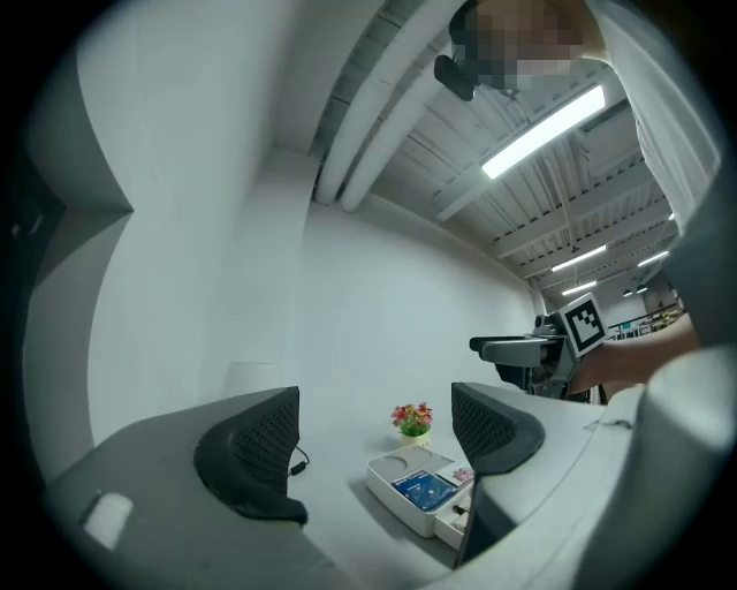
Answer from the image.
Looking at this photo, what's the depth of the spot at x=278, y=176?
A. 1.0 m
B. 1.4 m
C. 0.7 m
A
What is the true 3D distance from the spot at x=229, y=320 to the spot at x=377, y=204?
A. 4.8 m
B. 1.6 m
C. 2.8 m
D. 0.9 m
B
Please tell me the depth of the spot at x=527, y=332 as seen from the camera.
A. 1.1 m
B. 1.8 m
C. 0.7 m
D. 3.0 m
D
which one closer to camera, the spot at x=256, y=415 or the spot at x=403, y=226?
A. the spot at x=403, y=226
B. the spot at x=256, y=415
B
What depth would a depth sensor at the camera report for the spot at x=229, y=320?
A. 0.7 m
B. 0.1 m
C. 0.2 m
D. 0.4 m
A
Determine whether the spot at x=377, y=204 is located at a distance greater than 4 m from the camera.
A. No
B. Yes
A
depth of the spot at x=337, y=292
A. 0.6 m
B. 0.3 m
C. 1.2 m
C
